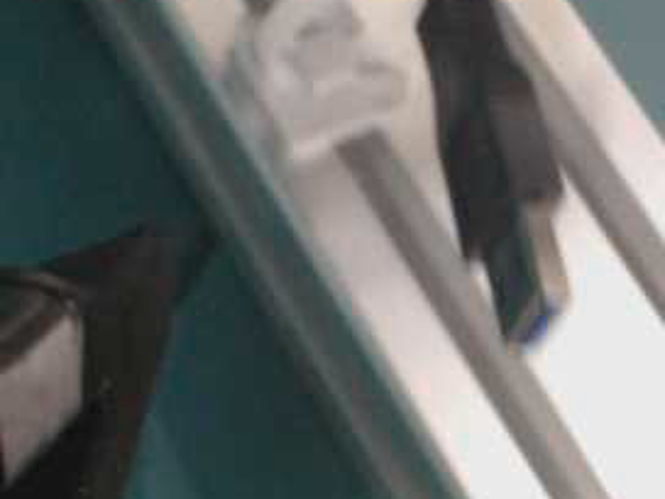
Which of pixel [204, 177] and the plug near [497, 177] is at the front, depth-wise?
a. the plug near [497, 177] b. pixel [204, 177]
a.
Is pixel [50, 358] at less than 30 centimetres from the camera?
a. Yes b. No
a.
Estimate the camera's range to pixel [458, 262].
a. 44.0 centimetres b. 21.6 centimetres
b.
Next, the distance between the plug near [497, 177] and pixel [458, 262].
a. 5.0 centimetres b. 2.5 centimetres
a.
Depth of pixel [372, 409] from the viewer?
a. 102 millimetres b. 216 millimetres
b.
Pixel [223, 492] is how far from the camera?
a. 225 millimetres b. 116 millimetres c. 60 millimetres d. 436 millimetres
a.
